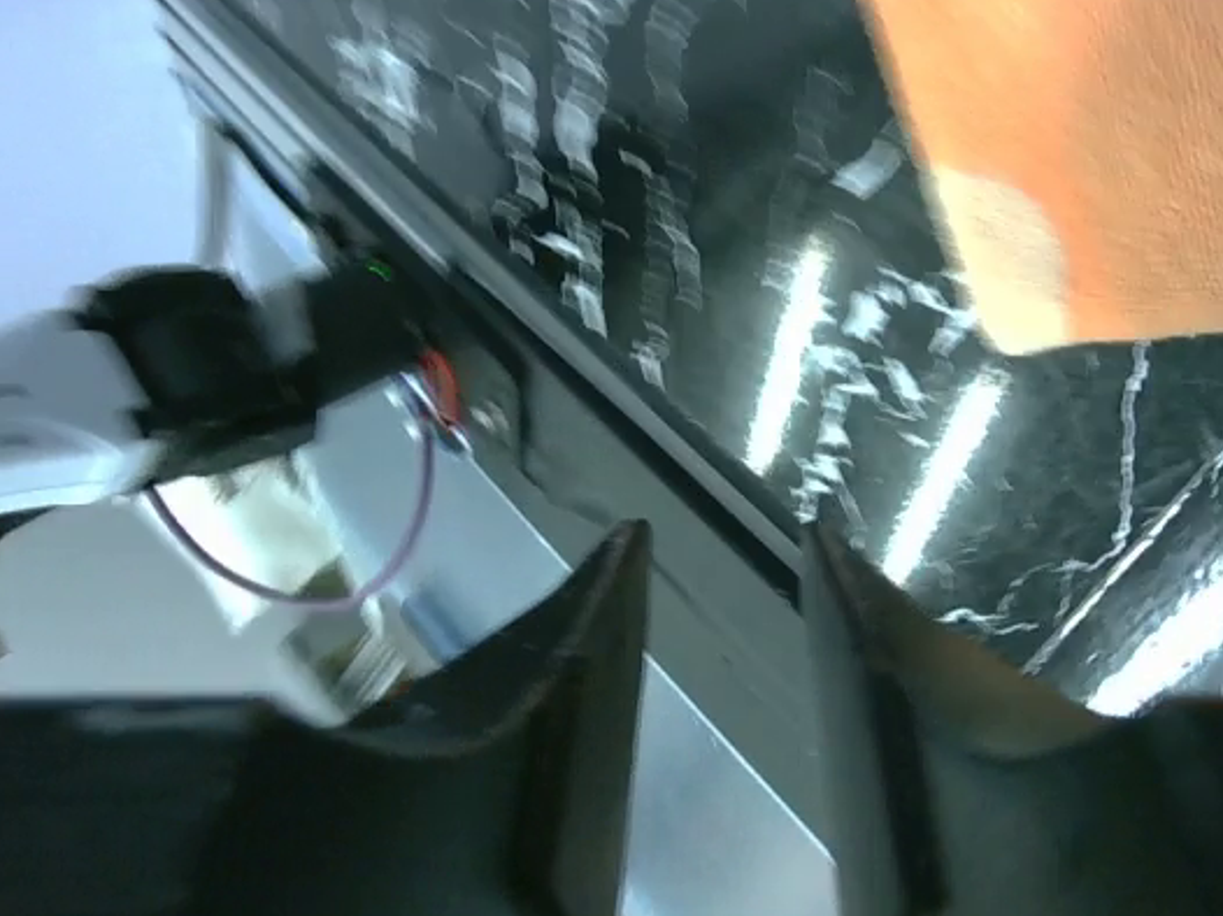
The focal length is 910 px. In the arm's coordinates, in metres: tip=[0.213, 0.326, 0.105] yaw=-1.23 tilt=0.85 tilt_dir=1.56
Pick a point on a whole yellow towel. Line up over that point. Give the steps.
Whole yellow towel: at (1182, 68)
Where the gripper would land: (1008, 359)
Gap right in the image ≈ 0.022 m
Gap up in the image ≈ 0.065 m
Image right, in the arm's axes = (cos(yaw), sin(yaw)) = (cos(-1.23), sin(-1.23)) = (0.334, -0.942)
Image up, in the arm's axes = (-sin(yaw), cos(yaw)) = (0.942, 0.334)
Move = gap right * image right + gap up * image up = 0.022 * (0.334, -0.942) + 0.065 * (0.942, 0.334) = (0.069, 0.001) m
Goal = tip + move = (0.213, 0.326) + (0.069, 0.001) = (0.282, 0.327) m
Distance to move = sqrt(0.069^2 + 0.001^2) = 0.069 m
Lined up before moving (within 0.02 m)? 0.069 >= 0.02, so no
